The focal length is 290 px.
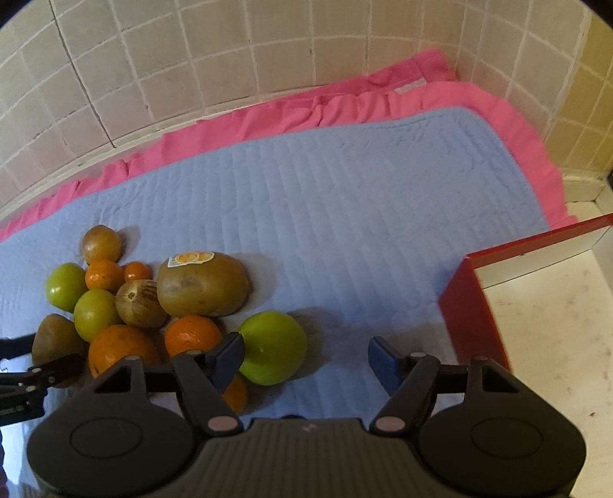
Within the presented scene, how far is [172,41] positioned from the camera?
226 mm

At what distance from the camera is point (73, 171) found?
31.4 centimetres

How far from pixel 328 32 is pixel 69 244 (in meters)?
0.407

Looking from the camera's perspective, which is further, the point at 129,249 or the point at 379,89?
the point at 379,89

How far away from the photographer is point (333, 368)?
0.632 feet

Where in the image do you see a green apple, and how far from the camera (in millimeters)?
[274,346], 167 millimeters

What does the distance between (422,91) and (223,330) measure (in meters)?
0.368

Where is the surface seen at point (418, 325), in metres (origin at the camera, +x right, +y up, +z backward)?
(0.082, -0.040, -0.203)

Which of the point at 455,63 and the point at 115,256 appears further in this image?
the point at 455,63

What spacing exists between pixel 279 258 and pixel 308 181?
9.1 centimetres

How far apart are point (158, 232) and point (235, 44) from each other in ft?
0.782

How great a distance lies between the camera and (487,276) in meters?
0.182

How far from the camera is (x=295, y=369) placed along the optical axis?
0.579ft

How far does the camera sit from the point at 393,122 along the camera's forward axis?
12.21 inches

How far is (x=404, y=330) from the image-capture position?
7.95 inches

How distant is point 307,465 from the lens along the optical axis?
1.76 inches

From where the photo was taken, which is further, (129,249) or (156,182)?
(156,182)

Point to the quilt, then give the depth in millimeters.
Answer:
(344,214), 254 millimeters

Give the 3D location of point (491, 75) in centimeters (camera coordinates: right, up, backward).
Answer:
(23.4, 25.3, -24.9)
